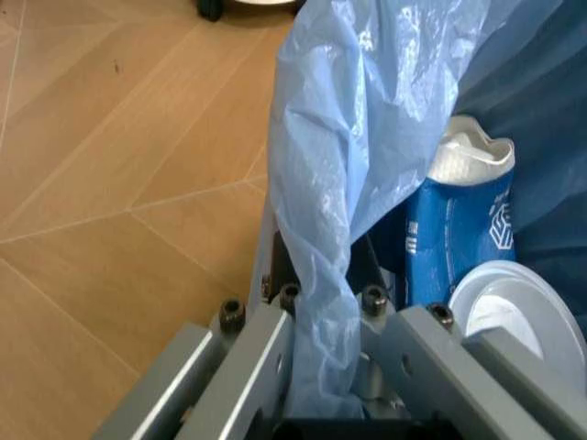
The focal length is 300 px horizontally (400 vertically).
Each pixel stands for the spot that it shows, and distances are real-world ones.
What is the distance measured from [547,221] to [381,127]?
0.149 metres

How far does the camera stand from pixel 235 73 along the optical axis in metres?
0.659

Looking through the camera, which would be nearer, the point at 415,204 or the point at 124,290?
the point at 415,204

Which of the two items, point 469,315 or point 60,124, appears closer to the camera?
point 469,315

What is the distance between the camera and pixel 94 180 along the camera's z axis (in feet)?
1.694

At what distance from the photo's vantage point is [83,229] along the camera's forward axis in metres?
0.479

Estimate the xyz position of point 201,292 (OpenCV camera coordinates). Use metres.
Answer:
(-0.139, 0.083, 0.460)

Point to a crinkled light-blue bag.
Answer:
(338, 183)

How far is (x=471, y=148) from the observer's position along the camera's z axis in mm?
169

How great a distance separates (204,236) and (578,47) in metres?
0.463

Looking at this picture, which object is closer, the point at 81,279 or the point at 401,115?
the point at 401,115

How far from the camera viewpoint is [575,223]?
17.1 centimetres

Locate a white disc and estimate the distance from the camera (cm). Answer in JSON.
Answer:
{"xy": [514, 302], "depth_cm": 18.4}

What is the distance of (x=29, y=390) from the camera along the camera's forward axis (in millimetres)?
385

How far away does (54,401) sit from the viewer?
384 millimetres

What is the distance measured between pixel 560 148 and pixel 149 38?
0.752 m

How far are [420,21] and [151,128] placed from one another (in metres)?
0.573

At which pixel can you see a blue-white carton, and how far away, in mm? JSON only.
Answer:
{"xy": [458, 230], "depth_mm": 182}

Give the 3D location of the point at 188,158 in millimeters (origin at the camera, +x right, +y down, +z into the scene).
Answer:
(-192, -90, 556)

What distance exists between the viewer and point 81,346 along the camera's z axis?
0.411 meters
